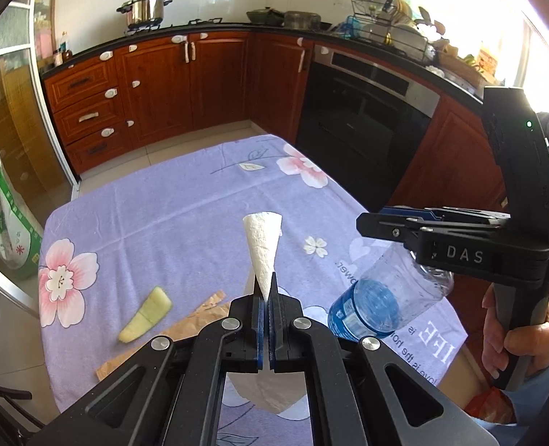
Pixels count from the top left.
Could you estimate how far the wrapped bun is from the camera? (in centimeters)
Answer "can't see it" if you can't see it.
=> can't see it
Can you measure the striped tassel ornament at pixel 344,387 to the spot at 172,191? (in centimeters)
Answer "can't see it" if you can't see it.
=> can't see it
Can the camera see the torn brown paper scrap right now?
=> yes
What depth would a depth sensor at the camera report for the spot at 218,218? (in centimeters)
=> The spot at 218,218 is at a depth of 33.7cm.
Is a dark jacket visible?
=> no
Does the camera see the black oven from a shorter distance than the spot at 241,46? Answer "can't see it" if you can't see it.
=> yes
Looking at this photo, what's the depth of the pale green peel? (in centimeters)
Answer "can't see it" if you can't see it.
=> The range from the camera to the pale green peel is 21.9cm.
